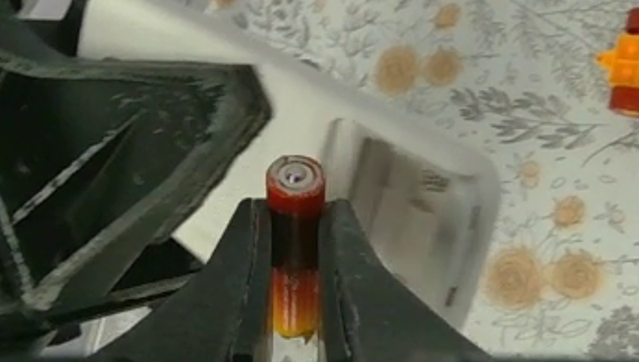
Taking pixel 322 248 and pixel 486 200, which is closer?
pixel 322 248

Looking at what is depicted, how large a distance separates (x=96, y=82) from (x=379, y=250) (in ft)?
0.272

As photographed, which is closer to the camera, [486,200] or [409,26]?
[486,200]

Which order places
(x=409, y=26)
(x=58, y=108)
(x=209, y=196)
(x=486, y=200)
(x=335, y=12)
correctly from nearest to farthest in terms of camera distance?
(x=486, y=200)
(x=209, y=196)
(x=58, y=108)
(x=409, y=26)
(x=335, y=12)

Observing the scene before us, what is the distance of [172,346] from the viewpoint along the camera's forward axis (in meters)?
0.082

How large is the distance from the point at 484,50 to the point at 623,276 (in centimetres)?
18.0

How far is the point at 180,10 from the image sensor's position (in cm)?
19.9

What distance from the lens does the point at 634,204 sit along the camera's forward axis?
1.571ft

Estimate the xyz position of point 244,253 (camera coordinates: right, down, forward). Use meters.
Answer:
(-0.011, 0.010, 0.113)

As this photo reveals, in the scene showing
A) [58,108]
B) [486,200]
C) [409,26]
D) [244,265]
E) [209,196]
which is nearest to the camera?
[244,265]

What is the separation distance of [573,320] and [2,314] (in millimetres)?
374

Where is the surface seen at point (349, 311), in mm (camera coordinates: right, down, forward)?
(3, 14, 91)

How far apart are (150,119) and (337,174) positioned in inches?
1.91

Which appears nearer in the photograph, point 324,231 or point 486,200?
point 324,231

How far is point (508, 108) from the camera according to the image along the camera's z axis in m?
0.542

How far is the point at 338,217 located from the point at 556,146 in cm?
41.2

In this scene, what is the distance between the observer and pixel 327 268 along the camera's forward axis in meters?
0.114

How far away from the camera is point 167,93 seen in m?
0.179

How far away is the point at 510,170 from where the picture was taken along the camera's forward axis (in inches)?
20.99

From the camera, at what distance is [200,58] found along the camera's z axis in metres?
0.189

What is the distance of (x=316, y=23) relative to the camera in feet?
2.186

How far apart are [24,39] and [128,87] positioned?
52 millimetres

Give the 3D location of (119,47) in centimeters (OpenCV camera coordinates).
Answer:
(-5.3, -3.6, 20.9)
